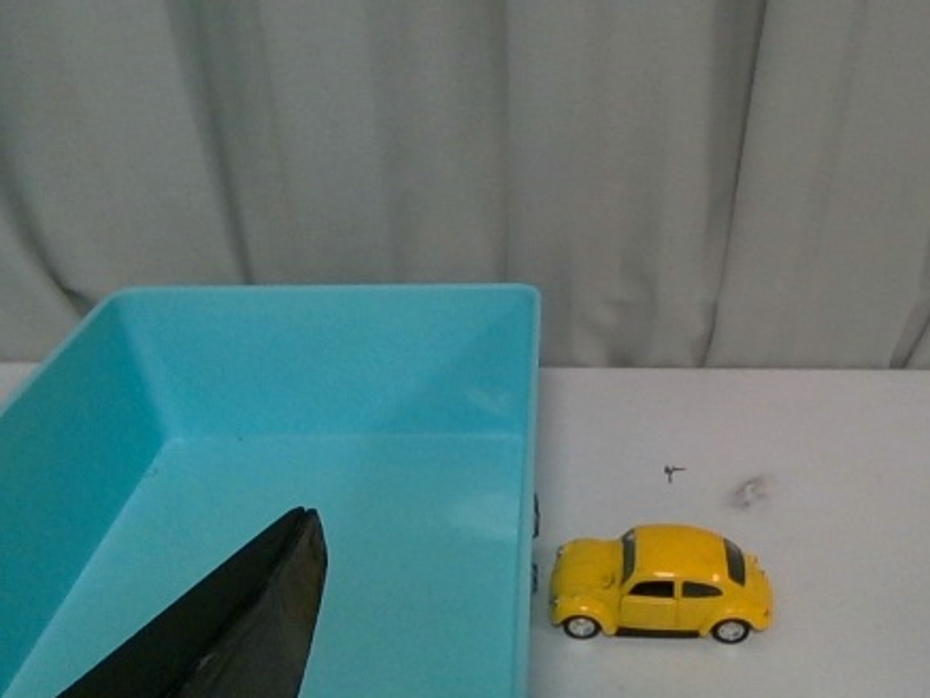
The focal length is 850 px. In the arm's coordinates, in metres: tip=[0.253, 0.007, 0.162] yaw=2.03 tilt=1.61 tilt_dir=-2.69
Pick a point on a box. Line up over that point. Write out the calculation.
Box: pixel (324, 454)
Spot straight below the gripper: below the image
Error right in the image ~ -0.151 m
Error up in the image ~ 0.335 m
Image right, in the arm's axes = (cos(yaw), sin(yaw)) = (cos(2.03), sin(2.03)) = (-0.443, 0.896)
Image up, in the arm's axes = (-sin(yaw), cos(yaw)) = (-0.896, -0.443)
Move = error right * image right + error up * image up = -0.151 * (-0.443, 0.896) + 0.335 * (-0.896, -0.443) = (-0.233, -0.284) m
Goal = tip + move = (0.253, 0.007) + (-0.233, -0.284) = (0.020, -0.277) m
Length of the move = sqrt((-0.233)**2 + (-0.284)**2) = 0.367 m
Already lined up (within 0.02 m)? 0.367 >= 0.02, so no
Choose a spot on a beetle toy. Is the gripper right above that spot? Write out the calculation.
Beetle toy: pixel (660, 586)
Spot straight below the gripper: below the image
Error right in the image ~ 0.035 m
Error up in the image ~ 0.206 m
Image right, in the arm's axes = (cos(yaw), sin(yaw)) = (cos(2.03), sin(2.03)) = (-0.443, 0.896)
Image up, in the arm's axes = (-sin(yaw), cos(yaw)) = (-0.896, -0.443)
Move = error right * image right + error up * image up = 0.035 * (-0.443, 0.896) + 0.206 * (-0.896, -0.443) = (-0.200, -0.060) m
Goal = tip + move = (0.253, 0.007) + (-0.200, -0.060) = (0.053, -0.053) m
Length of the move = sqrt((-0.200)**2 + (-0.060)**2) = 0.209 m
Lined up (within 0.02 m)? 0.209 >= 0.02, so no
